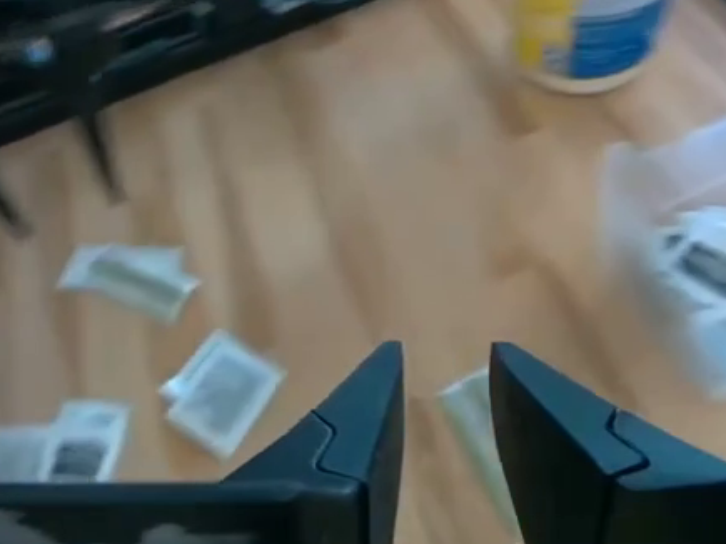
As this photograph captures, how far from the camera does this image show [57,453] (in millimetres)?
340

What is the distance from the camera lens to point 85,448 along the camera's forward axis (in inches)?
13.29

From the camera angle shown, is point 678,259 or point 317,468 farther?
point 678,259

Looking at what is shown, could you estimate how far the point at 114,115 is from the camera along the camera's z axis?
0.481 m

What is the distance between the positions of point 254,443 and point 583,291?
8.40 inches

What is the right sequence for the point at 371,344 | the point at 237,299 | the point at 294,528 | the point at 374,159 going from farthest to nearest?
the point at 374,159
the point at 237,299
the point at 371,344
the point at 294,528

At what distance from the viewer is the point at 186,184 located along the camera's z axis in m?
0.425

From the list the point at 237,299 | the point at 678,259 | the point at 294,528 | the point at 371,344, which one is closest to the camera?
the point at 294,528

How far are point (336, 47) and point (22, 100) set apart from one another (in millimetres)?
274

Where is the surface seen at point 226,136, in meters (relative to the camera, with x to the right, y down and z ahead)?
(-0.108, -0.108, 0.442)

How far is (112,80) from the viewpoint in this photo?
478 millimetres

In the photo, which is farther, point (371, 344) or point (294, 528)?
point (371, 344)

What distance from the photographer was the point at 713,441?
0.263m

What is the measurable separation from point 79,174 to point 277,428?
0.282 meters

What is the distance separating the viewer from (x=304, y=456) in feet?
0.208

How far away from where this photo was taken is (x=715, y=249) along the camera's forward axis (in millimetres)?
272

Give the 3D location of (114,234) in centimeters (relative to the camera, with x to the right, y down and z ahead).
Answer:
(-18.3, -2.8, 41.6)

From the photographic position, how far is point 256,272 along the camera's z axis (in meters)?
0.373

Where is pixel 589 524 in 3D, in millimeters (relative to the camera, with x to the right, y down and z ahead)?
(28, 31, 63)

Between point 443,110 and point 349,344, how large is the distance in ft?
0.634

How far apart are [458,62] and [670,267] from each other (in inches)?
9.73

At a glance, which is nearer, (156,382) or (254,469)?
(254,469)

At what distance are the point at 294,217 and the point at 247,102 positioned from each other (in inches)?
5.09
